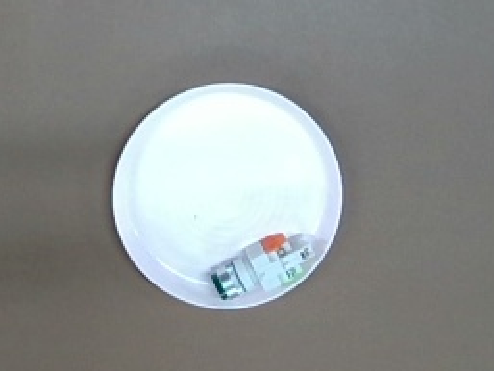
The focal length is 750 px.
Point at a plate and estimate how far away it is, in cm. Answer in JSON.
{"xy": [229, 166], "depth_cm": 61.0}
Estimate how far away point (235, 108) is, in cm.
60.3
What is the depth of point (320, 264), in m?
0.621
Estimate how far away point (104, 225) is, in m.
0.620
